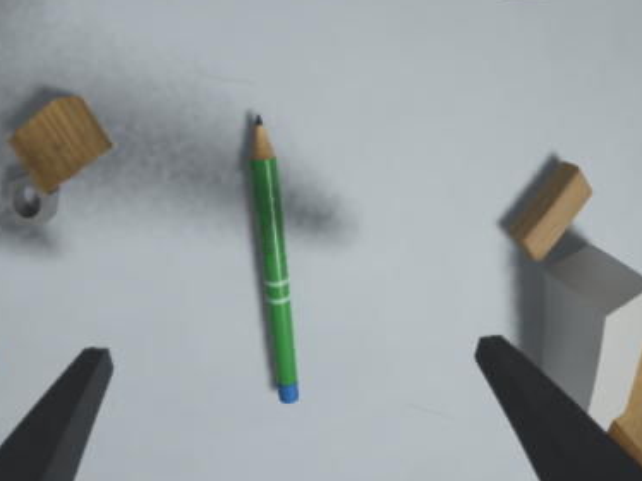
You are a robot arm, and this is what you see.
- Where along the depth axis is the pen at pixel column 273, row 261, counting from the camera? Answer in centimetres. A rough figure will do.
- about 15 centimetres
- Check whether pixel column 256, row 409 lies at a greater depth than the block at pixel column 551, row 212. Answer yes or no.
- yes
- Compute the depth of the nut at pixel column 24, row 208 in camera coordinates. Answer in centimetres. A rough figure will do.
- about 13 centimetres
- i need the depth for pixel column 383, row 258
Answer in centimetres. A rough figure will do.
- about 17 centimetres
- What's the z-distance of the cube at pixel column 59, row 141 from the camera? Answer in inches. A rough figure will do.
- about 4 inches
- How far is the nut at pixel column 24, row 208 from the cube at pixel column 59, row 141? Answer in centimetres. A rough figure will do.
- about 4 centimetres
